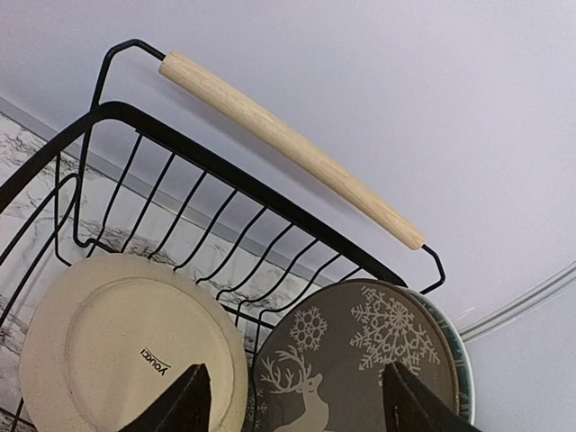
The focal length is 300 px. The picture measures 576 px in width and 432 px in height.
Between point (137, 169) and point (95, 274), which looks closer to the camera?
point (95, 274)

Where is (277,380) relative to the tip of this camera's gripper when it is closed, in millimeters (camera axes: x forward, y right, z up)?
(157, -15, -89)

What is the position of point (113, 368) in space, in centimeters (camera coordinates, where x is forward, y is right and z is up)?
(16.8, -12.4, -10.0)

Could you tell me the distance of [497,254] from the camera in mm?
456

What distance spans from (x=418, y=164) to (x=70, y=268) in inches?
14.70

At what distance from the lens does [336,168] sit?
0.210 metres

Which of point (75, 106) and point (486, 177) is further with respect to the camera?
point (486, 177)

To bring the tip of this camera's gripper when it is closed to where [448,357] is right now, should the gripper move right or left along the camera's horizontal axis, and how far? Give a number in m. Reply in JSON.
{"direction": "right", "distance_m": 0.086}

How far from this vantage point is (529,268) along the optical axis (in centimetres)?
48.9

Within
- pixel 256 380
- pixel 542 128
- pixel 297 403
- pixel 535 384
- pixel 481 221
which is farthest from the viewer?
pixel 535 384

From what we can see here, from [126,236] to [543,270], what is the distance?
74.7cm

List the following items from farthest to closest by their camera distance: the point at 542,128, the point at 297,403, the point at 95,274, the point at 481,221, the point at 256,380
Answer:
the point at 481,221
the point at 542,128
the point at 256,380
the point at 297,403
the point at 95,274

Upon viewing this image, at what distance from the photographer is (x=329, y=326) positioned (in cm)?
24.1

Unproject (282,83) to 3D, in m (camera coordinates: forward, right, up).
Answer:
(0.280, -0.011, 0.138)

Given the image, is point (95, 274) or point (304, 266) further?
point (304, 266)

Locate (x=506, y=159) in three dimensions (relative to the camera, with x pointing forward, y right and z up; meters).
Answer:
(0.328, 0.280, 0.083)

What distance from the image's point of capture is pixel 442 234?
42.0cm

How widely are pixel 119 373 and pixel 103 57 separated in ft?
0.988

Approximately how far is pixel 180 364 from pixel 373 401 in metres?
0.143

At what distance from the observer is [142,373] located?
0.588 ft

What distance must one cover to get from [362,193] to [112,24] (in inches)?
11.57

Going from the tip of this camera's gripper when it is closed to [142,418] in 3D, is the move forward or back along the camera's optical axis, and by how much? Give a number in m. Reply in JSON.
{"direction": "back", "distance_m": 0.035}

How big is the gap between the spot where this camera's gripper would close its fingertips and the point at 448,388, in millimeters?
100

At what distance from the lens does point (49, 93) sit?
0.262m

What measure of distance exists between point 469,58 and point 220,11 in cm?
25.3

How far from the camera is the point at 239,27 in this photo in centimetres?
24.0

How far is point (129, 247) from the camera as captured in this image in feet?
0.929
